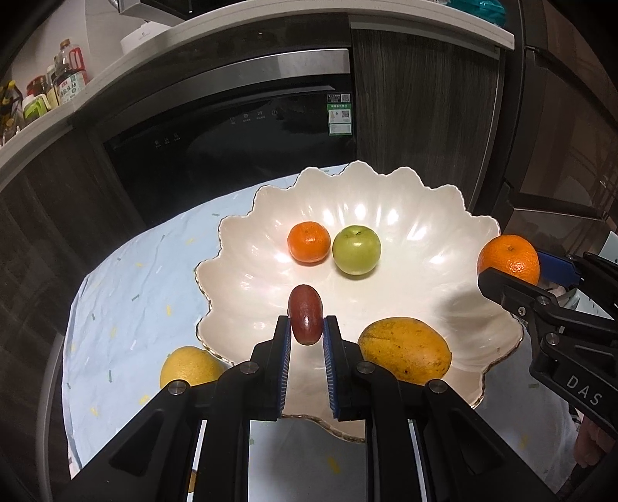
Question: To crop away whatever lies beyond the mango at (403, 348), on the side opposite the small red date-like fruit at (305, 320), which edge of the image would you trim, left or right?
Answer: Right.

Question: Keeping the small mandarin at (309, 242) visible while masking the mango at (403, 348), from which side of the image should a card slide in: right or left?
Answer: Right.

